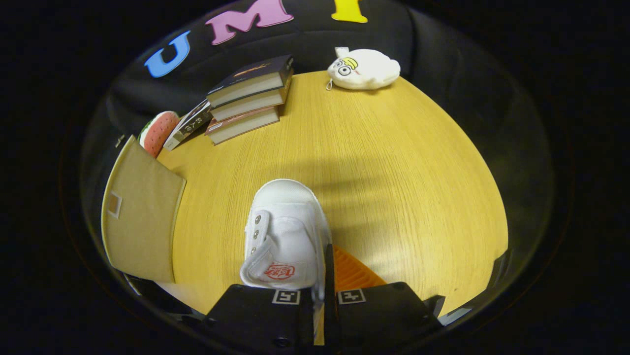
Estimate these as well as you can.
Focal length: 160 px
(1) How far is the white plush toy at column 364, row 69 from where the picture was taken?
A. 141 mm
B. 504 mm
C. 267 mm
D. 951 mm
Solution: C. 267 mm
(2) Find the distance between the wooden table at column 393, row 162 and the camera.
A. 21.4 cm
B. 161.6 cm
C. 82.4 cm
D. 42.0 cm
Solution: A. 21.4 cm
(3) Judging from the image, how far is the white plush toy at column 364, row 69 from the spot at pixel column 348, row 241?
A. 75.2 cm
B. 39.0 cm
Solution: B. 39.0 cm
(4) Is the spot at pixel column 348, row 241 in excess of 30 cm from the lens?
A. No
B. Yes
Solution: A. No
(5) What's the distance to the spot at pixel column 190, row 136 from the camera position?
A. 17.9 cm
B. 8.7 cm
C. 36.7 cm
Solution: C. 36.7 cm
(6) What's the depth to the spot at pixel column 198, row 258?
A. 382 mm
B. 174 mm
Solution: B. 174 mm
